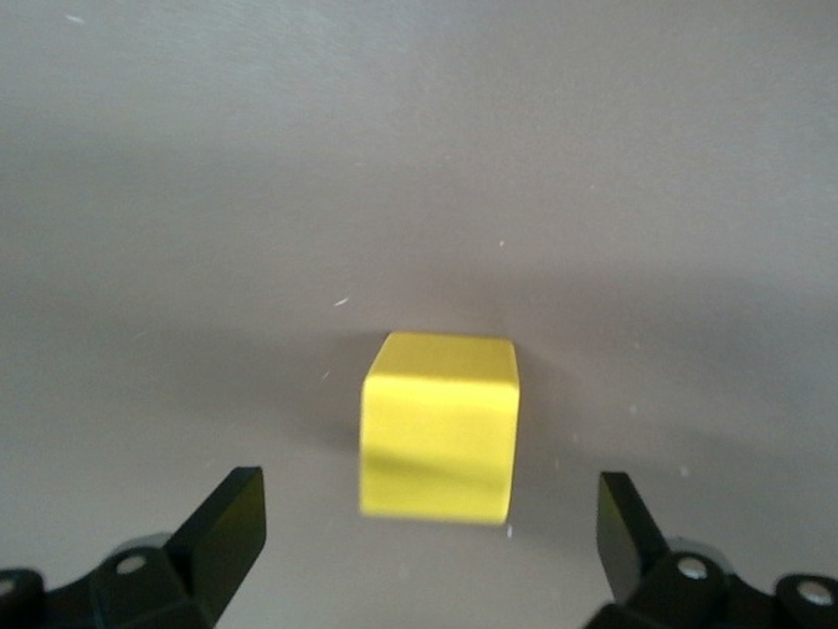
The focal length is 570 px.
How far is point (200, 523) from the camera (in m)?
0.120
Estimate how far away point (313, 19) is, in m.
0.203
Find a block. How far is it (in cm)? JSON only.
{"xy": [441, 429], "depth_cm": 18.0}
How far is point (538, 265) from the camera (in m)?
0.219
